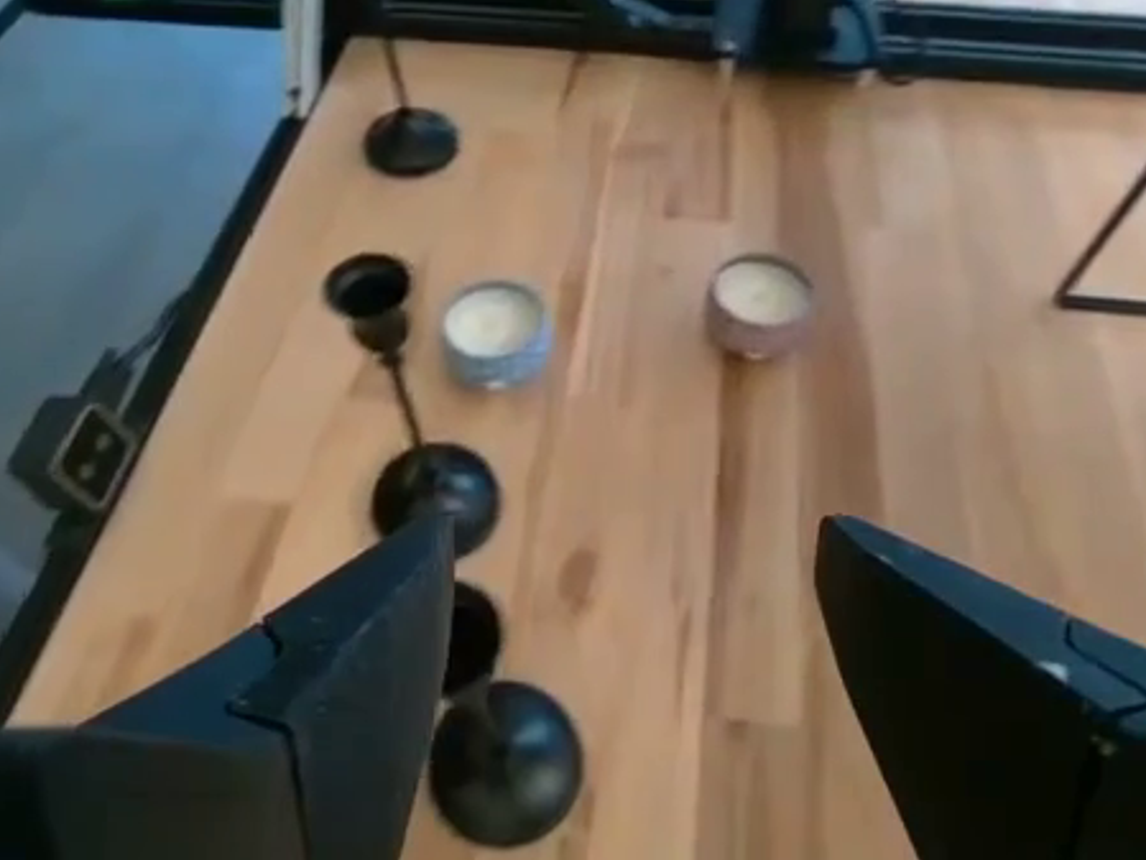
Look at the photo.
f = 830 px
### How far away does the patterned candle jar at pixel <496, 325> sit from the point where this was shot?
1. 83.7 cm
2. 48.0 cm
2.

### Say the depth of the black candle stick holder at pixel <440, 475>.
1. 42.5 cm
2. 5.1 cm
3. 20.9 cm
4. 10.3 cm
1.

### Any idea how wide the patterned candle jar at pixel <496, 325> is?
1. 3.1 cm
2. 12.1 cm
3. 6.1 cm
3.

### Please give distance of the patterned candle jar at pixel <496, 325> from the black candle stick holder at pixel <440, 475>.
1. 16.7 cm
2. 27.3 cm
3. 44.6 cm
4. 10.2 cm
4.

